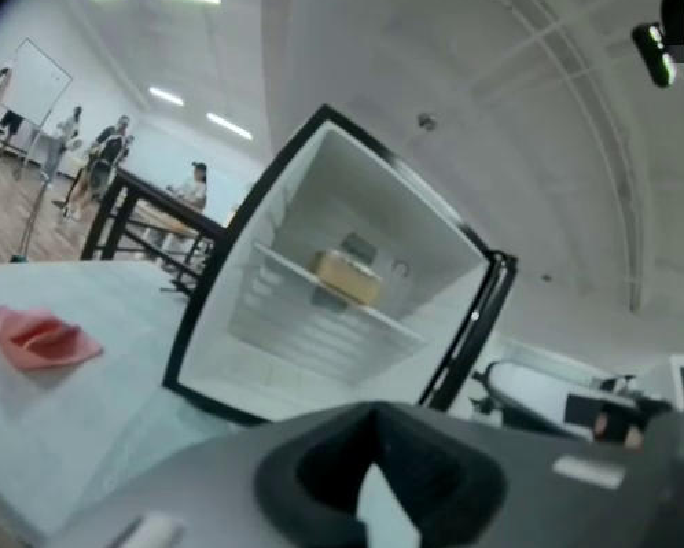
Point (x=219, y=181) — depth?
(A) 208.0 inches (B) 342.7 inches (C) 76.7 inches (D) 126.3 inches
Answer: D
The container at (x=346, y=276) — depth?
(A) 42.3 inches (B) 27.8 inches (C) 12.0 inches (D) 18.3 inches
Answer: C
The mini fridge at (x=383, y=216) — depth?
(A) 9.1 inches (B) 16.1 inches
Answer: B
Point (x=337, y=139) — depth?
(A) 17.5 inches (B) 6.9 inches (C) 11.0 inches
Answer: C
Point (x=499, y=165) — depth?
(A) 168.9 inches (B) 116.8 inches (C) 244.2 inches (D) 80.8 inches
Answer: D
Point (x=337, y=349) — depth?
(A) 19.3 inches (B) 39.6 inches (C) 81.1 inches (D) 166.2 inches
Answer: A
